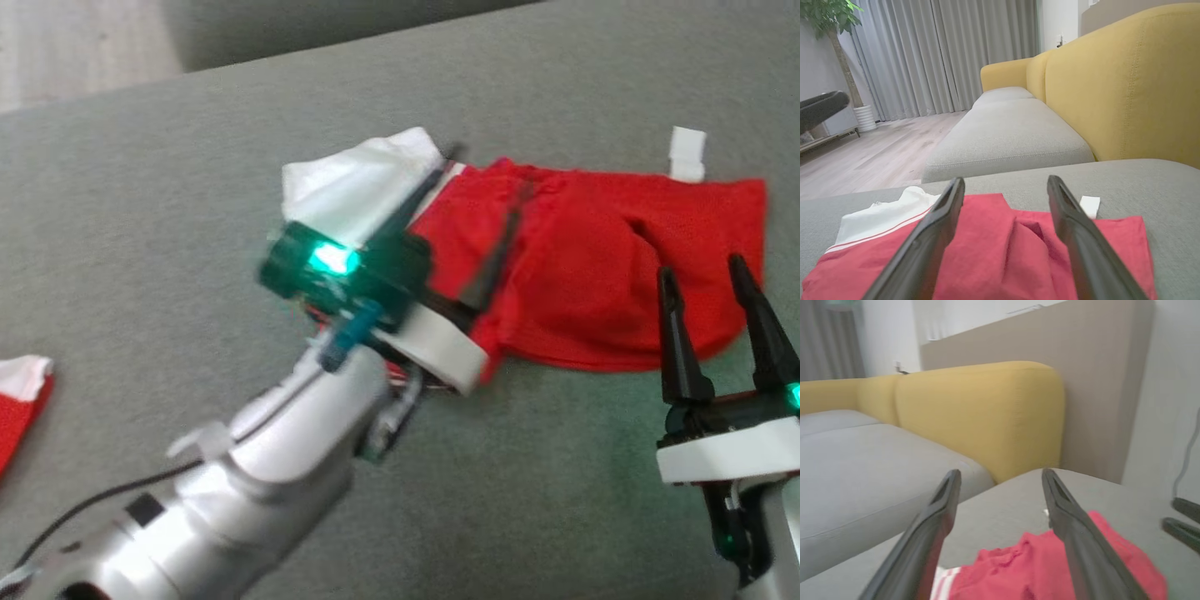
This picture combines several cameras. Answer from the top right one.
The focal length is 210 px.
Euclidean distance the red cloth at x=1003, y=259 to the mustard-yellow backrest at x=1144, y=84: 51.9 cm.
camera depth of the red cloth at x=1003, y=259: 15.3 cm.
the mustard-yellow backrest at x=1144, y=84 depth: 47.5 cm.
the grey seat at x=1006, y=137 camera distance: 69.7 cm.
estimated depth of the spot at pixel x=1193, y=229: 22.3 cm.
